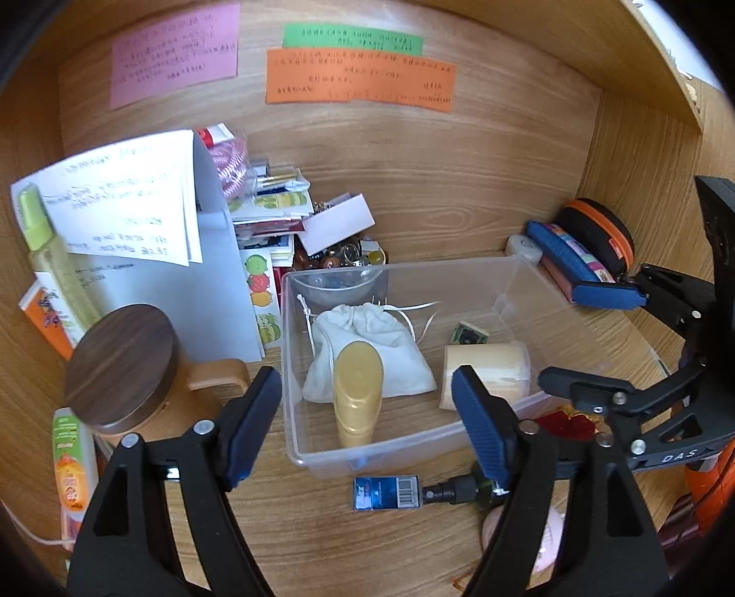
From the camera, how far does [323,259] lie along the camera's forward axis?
0.27 meters

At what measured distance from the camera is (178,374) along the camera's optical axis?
12.3 centimetres

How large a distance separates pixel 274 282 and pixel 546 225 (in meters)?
0.43

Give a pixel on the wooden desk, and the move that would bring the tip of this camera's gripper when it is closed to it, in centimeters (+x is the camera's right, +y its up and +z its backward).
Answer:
(437, 193), offset (9.3, 17.3, -21.9)

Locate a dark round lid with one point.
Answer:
(122, 367)

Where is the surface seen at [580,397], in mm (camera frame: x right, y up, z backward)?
(105, -49, -103)

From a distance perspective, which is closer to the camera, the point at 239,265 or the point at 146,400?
the point at 146,400

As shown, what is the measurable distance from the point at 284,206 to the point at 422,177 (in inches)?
7.81

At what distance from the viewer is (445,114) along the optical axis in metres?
0.28

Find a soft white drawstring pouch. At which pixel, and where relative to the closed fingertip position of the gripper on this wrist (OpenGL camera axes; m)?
(404,361), offset (0.030, -0.016, -0.088)

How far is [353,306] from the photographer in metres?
0.26

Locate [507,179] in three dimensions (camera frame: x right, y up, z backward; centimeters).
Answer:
(21.1, 17.7, -36.2)

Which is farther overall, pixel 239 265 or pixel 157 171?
pixel 239 265

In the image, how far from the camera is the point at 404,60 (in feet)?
0.73

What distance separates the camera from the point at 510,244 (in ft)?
1.38

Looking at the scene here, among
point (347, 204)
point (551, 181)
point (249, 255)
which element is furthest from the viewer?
point (551, 181)

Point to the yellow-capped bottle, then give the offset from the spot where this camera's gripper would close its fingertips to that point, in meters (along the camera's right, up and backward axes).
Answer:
[357,397], offset (-0.004, -0.012, 0.005)

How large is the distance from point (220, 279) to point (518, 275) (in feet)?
1.00

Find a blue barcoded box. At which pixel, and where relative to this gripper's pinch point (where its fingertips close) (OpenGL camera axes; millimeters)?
(386, 492), offset (14, -105, -37)

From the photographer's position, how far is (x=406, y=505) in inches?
6.30

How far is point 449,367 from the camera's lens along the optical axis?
7.88 inches

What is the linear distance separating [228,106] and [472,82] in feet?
0.92

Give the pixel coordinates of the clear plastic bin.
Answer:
(519, 280)
